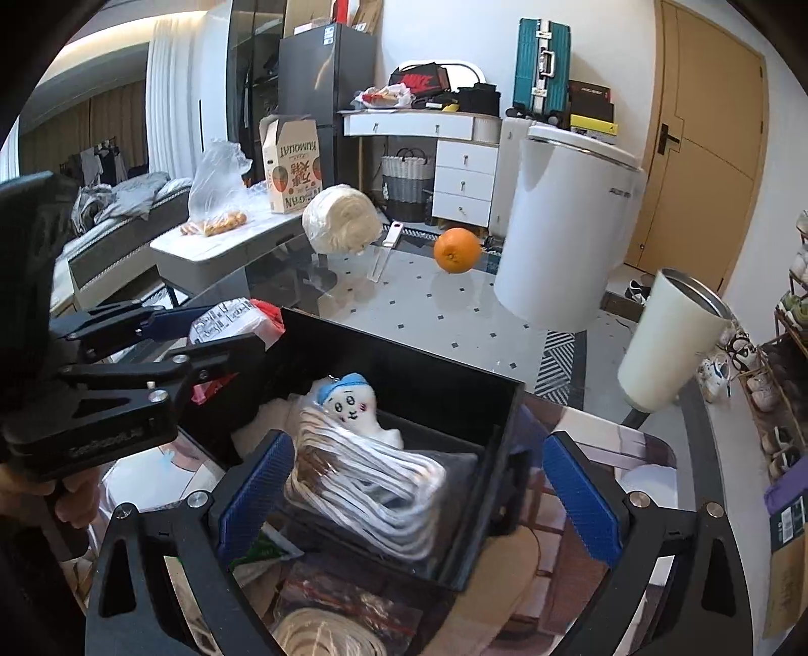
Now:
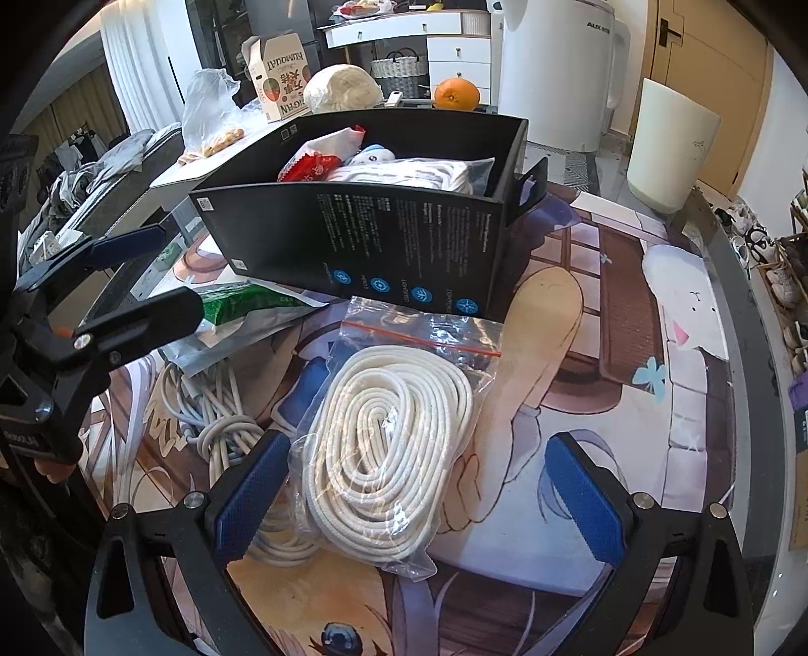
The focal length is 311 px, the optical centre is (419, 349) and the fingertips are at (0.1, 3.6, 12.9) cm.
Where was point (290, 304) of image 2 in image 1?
[270, 556]
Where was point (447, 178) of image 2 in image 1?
[422, 490]
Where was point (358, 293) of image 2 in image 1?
[330, 554]
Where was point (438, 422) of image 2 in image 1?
out of view
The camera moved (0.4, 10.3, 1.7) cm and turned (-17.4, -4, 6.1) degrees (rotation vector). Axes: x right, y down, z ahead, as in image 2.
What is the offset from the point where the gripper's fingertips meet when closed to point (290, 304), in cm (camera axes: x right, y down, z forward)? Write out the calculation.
Same point in image 1: (270, 556)
Lens distortion: too large to triangulate
Depth ≈ 15.1 cm
Right of the camera ≈ -6.7 cm
Down from the camera ≈ -2.4 cm
Offset = (right, down, depth) - fingertips = (-6.7, -2.4, 15.1) - (0.1, 3.6, 12.9) = (-6.8, -6.0, 2.2) cm
Would closing now pinch that exact spot? no
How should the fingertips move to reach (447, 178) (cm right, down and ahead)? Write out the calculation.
Same point in image 1: (422, 490)
Lens distortion: too large to triangulate
Depth ≈ 13.2 cm
Right of the camera ≈ 1.4 cm
Down from the camera ≈ -8.2 cm
Offset = (right, down, depth) - fingertips = (1.4, -8.2, 13.2) - (0.1, 3.6, 12.9) = (1.3, -11.8, 0.3) cm
Would closing now pinch that exact spot? no
